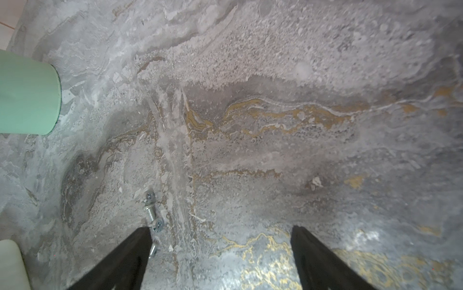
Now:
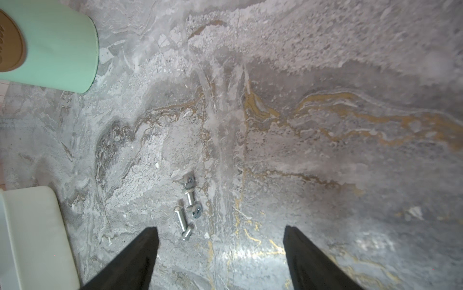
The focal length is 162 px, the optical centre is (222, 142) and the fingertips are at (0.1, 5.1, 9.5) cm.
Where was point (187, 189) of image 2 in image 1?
[147, 205]
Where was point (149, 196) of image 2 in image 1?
[115, 222]
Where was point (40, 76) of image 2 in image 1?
[4, 124]
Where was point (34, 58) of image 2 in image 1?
out of view
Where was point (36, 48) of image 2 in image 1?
out of view
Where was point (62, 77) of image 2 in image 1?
[26, 122]
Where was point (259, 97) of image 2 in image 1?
[196, 112]
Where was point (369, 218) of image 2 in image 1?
[289, 195]
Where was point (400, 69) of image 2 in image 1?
[283, 77]
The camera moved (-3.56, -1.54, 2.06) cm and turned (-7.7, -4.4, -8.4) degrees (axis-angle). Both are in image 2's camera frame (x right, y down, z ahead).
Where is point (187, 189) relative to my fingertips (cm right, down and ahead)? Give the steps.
Match in image 1: (147, 205)
Lens distortion: small
Without the rotation = (147, 205) rotated by (7.7, 4.4, 8.4) degrees = (158, 170)
Disparity in x = 158 − 187 = -29 px
Pixels from centre = 158 − 222 = -64 px
Depth = (focal length × move right − pixels from centre × move ahead) ÷ disparity = (162 × (-3.56) − (-64) × 2.06) ÷ (-29) = (-576.72 − (-131.84)) ÷ (-29) = -444.88 ÷ (-29) = 15.3 cm
Right of the camera ≈ -3.3 cm
Down from the camera ≈ 4.1 cm
From the fingertips = (right, down, depth) − fingertips = (-3.3, 4.1, 15.3) − (0.1, 5.1, 9.5) = (-3.4, -1.0, 5.8) cm
Between the fingers? no
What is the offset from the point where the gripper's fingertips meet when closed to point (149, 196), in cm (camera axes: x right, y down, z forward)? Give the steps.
Match in image 1: (115, 222)
Lens distortion: small
Without the rotation = (115, 222) rotated by (7.7, 4.4, 8.4) degrees = (129, 180)
Disparity in x = 129 − 149 = -20 px
Pixels from centre = 129 − 222 = -93 px
Depth = (focal length × move right − pixels from centre × move ahead) ÷ disparity = (162 × (-3.56) − (-93) × 2.06) ÷ (-20) = (-576.72 − (-191.58)) ÷ (-20) = -385.14 ÷ (-20) = 19.3 cm
Right of the camera ≈ -8.6 cm
Down from the camera ≈ 5.9 cm
From the fingertips = (right, down, depth) − fingertips = (-8.6, 5.9, 19.3) − (0.1, 5.1, 9.5) = (-8.7, 0.8, 9.8) cm
Between the fingers? no
